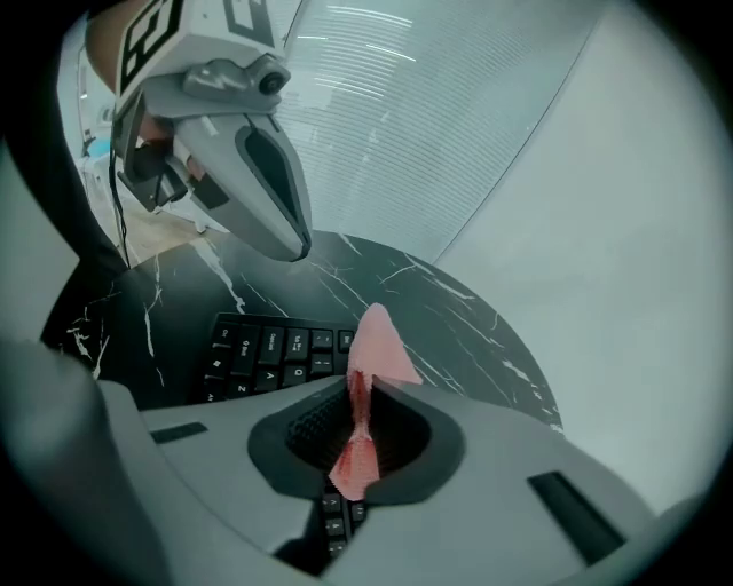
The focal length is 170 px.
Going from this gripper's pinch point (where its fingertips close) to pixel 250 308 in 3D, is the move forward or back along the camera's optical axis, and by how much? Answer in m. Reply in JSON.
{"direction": "forward", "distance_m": 0.040}

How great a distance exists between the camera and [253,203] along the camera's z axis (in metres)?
0.07

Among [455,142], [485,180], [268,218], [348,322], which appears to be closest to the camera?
[268,218]

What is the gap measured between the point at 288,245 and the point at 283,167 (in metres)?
0.06

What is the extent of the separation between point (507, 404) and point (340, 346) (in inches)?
9.56

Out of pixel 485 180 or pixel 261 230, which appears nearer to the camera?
pixel 261 230

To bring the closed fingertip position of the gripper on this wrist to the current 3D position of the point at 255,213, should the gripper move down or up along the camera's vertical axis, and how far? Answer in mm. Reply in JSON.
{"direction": "up", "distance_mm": 93}

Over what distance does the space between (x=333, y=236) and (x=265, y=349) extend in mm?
191

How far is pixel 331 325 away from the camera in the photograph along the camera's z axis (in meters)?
0.14

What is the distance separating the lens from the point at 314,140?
570mm

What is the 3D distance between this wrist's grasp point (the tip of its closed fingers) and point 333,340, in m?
0.04

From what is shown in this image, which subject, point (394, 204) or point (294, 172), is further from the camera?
point (394, 204)

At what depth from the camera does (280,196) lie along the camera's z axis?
0.347ft

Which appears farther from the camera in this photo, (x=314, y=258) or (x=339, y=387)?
(x=314, y=258)

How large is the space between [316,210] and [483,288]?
2.886 ft

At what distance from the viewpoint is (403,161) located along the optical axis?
2.030ft

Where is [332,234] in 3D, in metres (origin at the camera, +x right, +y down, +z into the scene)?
(-0.053, -0.087, 0.257)

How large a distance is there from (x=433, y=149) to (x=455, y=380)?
0.81m

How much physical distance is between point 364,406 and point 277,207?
12.8 cm

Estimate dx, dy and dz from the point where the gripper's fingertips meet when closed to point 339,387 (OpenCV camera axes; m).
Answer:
(-0.009, 0.003, -0.016)

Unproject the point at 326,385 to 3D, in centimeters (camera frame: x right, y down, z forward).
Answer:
(-2.3, 5.5, 9.1)

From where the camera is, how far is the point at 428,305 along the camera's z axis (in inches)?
9.13

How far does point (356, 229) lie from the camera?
33.94 inches

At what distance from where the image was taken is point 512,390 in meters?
0.19

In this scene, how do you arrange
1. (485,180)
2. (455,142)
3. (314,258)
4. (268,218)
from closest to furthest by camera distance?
(268,218), (314,258), (455,142), (485,180)

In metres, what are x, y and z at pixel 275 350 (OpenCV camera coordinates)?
(-0.068, 0.045, 0.115)

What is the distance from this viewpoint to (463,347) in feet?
0.68
